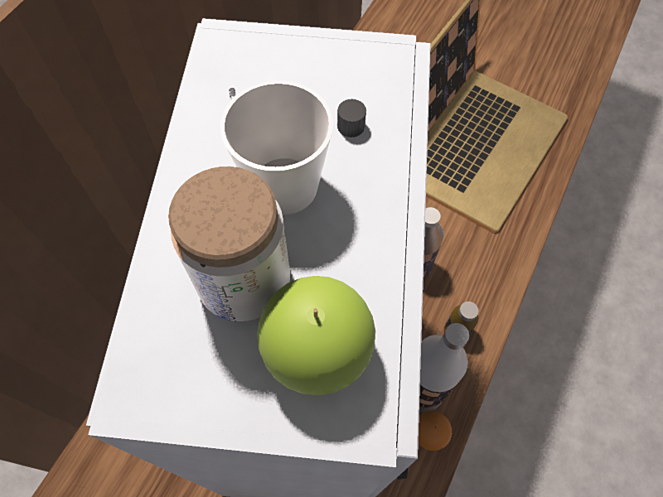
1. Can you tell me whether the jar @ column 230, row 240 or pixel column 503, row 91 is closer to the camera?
the jar @ column 230, row 240
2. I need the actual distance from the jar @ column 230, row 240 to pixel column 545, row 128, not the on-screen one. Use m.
1.06 m
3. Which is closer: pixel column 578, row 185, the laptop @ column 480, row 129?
the laptop @ column 480, row 129
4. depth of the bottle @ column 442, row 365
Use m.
0.80 m
